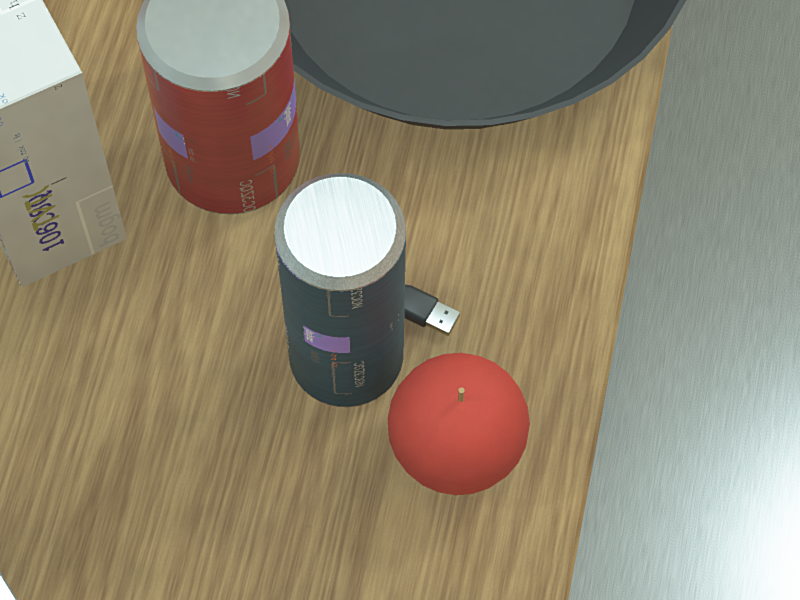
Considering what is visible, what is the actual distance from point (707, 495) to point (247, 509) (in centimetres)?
105.4

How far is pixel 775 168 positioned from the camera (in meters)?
2.003

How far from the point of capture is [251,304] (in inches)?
35.83

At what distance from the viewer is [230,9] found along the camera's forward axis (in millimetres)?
835

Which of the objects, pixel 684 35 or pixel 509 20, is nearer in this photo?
pixel 509 20

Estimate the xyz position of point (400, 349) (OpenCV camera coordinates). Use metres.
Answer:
(0.000, 0.022, 0.868)

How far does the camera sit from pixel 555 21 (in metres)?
0.972

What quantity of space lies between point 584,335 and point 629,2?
0.606 ft

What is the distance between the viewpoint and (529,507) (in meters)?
0.869

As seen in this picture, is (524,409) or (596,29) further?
(596,29)

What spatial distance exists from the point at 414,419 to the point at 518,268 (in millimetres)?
121

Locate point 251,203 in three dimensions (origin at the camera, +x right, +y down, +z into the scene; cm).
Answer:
(-7.1, -4.6, 91.9)

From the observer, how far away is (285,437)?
2.894ft

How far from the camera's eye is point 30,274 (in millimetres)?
906

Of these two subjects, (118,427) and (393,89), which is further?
(393,89)

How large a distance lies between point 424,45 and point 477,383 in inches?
8.33

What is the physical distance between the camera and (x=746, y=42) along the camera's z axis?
2.067 m

